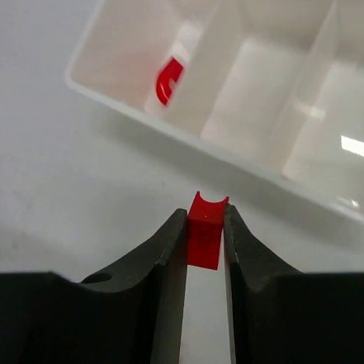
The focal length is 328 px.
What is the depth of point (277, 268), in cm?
8.0
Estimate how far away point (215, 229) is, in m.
0.152
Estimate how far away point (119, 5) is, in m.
0.276
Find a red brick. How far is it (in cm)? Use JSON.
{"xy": [205, 233], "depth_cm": 15.3}
